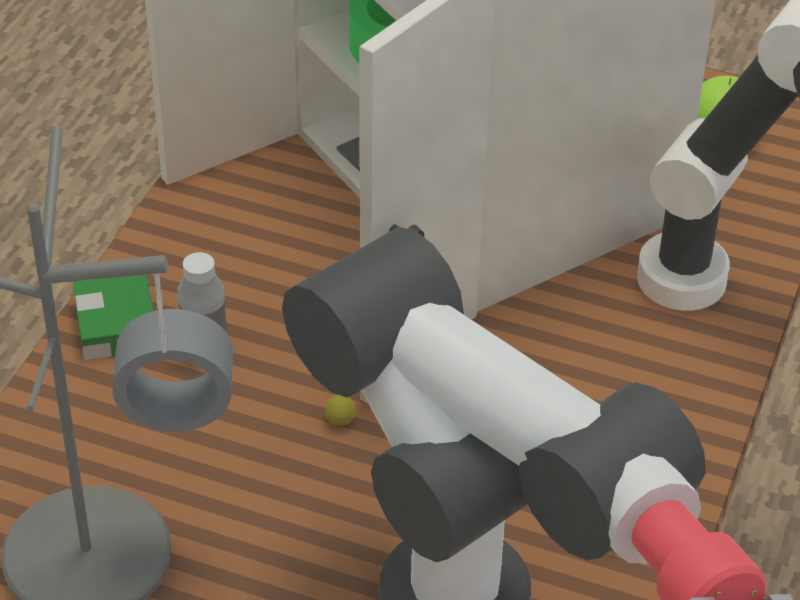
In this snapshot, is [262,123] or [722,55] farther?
[722,55]

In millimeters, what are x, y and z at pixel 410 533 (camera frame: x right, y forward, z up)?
(9, 1607, -192)

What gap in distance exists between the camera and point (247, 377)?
193.0 centimetres

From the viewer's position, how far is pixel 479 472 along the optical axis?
5.120 feet

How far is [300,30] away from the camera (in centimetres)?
209.2

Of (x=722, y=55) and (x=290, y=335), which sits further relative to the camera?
(x=722, y=55)

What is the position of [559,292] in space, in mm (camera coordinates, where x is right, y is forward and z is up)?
(165, 2023, 8)

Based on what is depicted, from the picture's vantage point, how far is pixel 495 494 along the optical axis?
1.568 m

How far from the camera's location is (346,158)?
7.057 ft

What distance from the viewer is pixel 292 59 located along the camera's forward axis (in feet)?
6.969

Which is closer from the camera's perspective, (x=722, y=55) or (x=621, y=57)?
(x=621, y=57)

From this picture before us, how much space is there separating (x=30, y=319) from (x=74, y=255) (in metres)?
0.161

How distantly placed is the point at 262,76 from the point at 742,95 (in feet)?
1.826

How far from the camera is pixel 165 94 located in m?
2.051

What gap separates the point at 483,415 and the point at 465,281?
1.330 feet

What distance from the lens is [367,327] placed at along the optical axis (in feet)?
5.047

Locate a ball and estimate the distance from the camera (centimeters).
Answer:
[340,410], 186.4 centimeters

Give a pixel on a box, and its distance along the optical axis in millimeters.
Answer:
[109,311], 1951 millimeters

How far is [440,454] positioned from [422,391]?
0.052 m
